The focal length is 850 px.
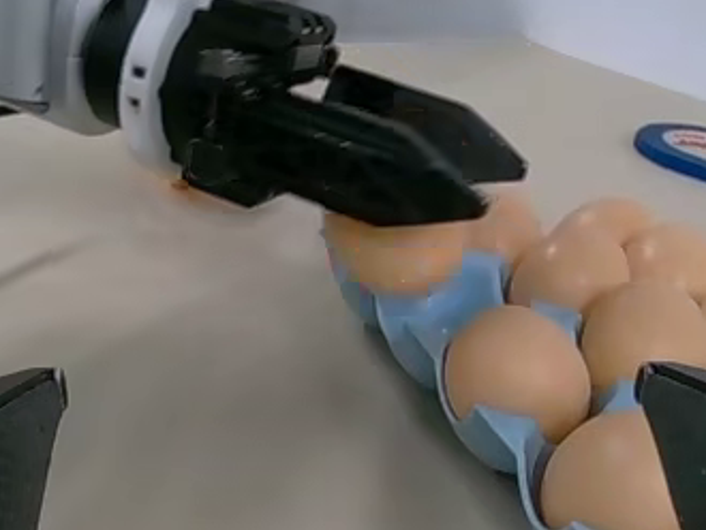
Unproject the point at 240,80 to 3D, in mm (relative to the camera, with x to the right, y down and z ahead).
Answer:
(-35, -57, 267)

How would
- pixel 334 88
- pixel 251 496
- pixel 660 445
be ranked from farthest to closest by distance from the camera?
pixel 334 88 > pixel 251 496 > pixel 660 445

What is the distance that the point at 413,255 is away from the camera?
277mm

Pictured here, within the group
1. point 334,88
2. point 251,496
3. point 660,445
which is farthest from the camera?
point 334,88

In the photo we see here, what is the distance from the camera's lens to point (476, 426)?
0.26 meters

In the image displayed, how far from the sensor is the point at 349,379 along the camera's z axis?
1.038ft

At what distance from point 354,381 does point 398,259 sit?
0.200 feet

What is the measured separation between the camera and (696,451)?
0.09 meters

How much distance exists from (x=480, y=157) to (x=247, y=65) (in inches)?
3.56

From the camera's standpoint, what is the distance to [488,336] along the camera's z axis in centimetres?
26.7

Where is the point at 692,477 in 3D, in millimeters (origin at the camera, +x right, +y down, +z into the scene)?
(37, 24, 93)

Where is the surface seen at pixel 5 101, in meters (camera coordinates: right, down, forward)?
(-0.123, -0.058, 0.300)

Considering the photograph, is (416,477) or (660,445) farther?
(416,477)

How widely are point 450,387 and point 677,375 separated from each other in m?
0.17

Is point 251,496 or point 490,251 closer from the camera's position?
point 251,496

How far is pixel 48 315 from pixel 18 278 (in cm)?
3.8

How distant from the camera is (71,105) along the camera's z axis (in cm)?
29.9

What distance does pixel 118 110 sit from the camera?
293 mm

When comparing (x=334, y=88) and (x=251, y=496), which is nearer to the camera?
(x=251, y=496)

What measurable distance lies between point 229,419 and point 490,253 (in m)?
0.13

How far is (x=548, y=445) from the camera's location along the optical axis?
0.830ft

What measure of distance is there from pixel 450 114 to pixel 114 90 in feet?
0.39

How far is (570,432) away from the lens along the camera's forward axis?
26.2 centimetres
